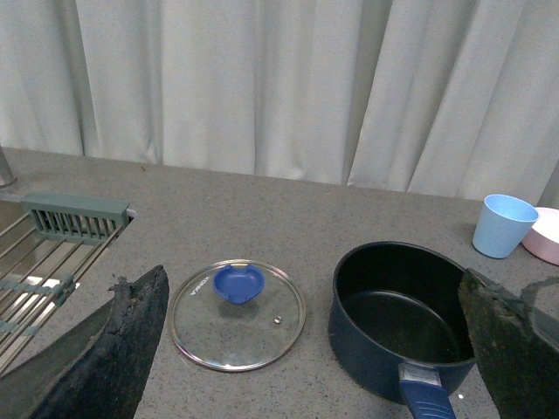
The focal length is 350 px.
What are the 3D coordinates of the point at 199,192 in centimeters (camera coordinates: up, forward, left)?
(4.4, 67.7, 15.4)

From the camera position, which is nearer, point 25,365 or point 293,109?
point 25,365

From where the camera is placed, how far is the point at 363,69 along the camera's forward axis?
0.614 meters

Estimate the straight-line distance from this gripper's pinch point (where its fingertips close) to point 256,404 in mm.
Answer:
296

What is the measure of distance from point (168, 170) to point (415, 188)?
1.709 ft

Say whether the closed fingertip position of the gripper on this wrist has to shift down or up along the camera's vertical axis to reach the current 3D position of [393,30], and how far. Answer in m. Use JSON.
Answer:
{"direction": "up", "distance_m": 0.312}

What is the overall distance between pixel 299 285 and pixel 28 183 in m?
0.575

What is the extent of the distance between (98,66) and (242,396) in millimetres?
634

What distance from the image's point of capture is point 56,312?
425mm

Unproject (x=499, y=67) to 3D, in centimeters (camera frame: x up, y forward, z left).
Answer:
(24.3, 56.9, -36.3)

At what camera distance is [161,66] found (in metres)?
0.650

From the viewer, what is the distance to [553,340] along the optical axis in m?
0.069

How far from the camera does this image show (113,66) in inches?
25.77

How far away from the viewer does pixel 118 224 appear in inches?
24.19

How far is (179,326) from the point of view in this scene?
414 millimetres

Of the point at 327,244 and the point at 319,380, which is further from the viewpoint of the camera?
the point at 327,244

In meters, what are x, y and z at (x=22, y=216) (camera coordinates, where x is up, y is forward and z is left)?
(-0.003, 0.649, 0.482)

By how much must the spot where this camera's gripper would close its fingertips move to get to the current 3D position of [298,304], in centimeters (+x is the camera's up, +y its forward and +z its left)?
(-9.7, 35.0, -1.5)

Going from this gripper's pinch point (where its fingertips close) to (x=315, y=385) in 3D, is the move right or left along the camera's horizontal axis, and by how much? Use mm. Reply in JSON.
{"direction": "right", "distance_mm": 28}

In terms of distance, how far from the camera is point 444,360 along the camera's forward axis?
0.392 meters

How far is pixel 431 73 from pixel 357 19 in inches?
6.38

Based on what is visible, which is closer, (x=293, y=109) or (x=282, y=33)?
(x=282, y=33)

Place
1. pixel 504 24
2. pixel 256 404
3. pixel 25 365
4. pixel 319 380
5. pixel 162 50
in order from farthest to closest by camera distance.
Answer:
pixel 162 50 > pixel 504 24 > pixel 319 380 > pixel 256 404 > pixel 25 365

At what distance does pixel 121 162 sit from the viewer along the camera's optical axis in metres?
0.764

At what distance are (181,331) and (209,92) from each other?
17.64 inches

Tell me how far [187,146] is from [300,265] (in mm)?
380

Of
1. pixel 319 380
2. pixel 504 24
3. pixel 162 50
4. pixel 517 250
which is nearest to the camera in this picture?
pixel 319 380
